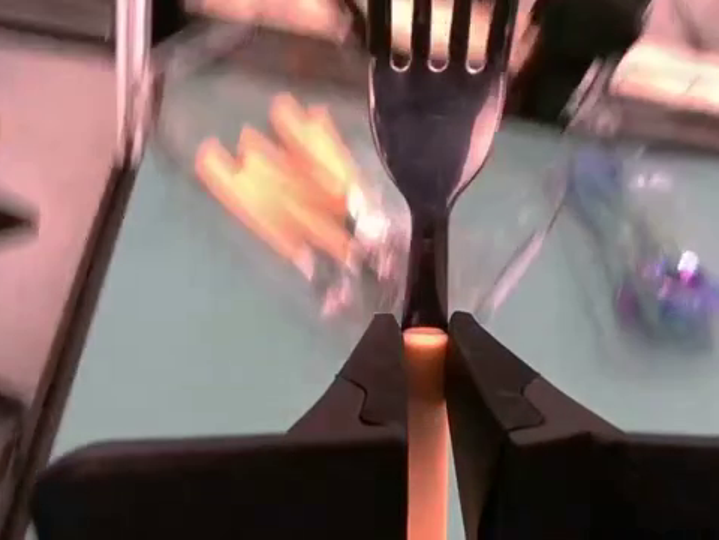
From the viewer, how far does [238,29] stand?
1.520 ft

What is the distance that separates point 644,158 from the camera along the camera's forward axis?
20.20 inches

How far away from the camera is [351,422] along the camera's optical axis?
6.4 centimetres

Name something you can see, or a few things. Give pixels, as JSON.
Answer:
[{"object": "orange-handled fork", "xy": [423, 179]}]

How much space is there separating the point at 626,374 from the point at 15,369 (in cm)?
43.7

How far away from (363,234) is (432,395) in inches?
11.71

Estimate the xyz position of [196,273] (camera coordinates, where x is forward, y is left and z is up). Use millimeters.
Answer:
(358, 118, -3)

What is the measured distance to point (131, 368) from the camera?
1.047ft

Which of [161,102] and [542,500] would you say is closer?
[542,500]

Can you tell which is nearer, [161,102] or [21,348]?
[21,348]

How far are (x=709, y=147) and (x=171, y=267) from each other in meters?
0.568

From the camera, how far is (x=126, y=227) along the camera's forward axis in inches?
14.38

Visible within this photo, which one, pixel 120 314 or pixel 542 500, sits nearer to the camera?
pixel 542 500

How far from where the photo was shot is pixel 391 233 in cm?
39.8

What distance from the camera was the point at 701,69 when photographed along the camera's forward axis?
1.977 feet

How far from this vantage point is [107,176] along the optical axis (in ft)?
1.253

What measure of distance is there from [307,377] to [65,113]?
29.5cm

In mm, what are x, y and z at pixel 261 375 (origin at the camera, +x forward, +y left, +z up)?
(333, 66, -71)
